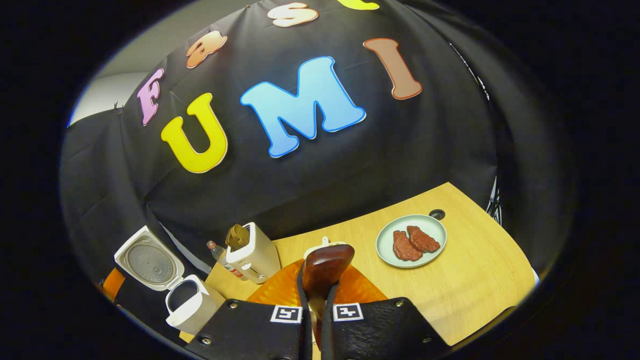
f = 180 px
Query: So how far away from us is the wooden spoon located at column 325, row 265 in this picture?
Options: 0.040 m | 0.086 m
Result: 0.086 m
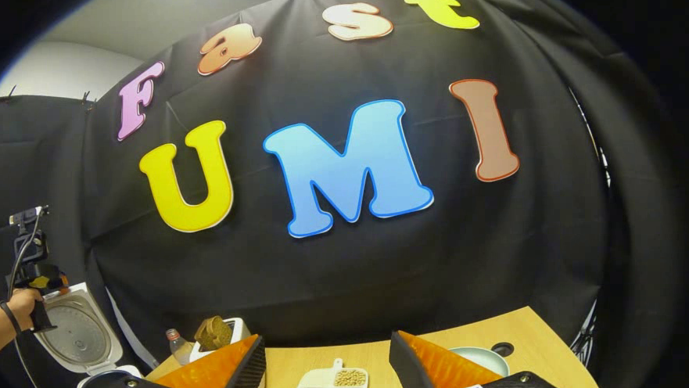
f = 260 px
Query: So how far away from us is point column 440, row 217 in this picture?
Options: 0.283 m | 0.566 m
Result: 0.566 m
